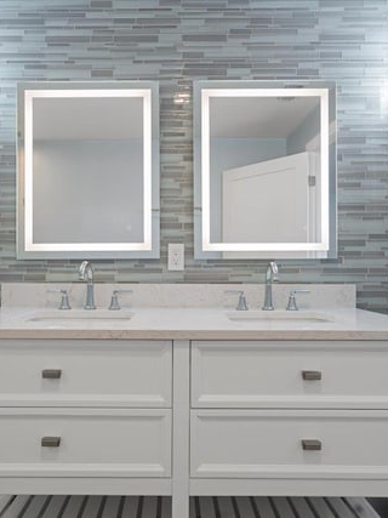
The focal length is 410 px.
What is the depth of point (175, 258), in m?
1.70
